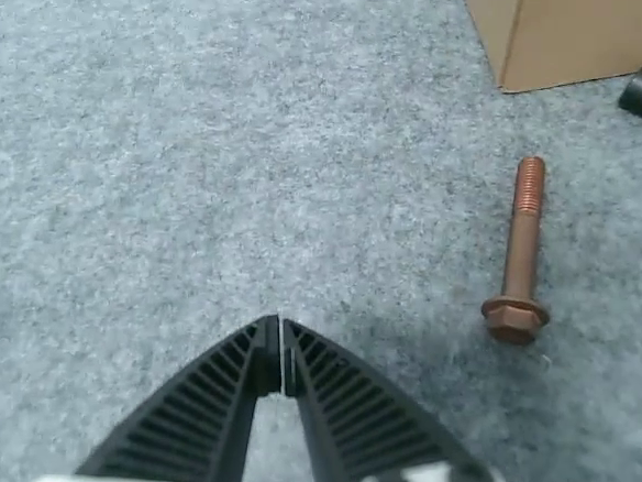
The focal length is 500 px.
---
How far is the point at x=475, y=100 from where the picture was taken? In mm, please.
221 millimeters
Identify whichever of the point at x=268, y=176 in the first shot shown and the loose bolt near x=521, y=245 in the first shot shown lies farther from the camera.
the point at x=268, y=176 in the first shot shown
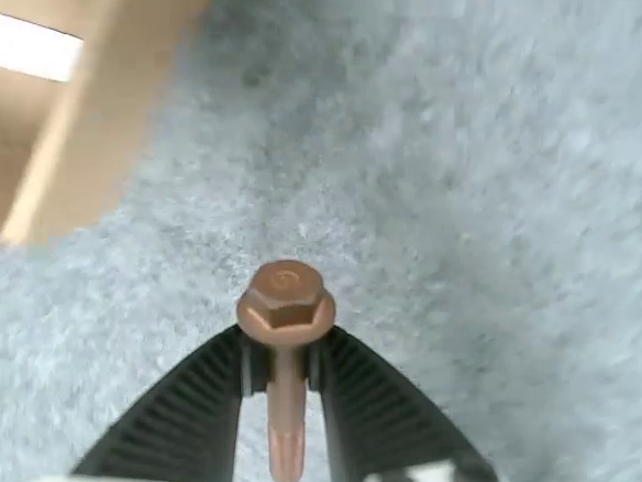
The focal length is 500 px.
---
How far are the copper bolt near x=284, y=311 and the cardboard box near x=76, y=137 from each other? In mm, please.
83 millimeters
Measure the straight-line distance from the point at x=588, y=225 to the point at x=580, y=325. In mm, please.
45 millimeters
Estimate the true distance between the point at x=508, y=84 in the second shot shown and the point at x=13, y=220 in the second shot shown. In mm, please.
178 millimeters
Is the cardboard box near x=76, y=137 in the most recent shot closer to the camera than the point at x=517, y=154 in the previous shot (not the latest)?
yes
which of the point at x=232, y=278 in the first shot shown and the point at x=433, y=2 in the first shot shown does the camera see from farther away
the point at x=433, y=2 in the first shot shown
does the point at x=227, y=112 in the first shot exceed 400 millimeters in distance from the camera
no
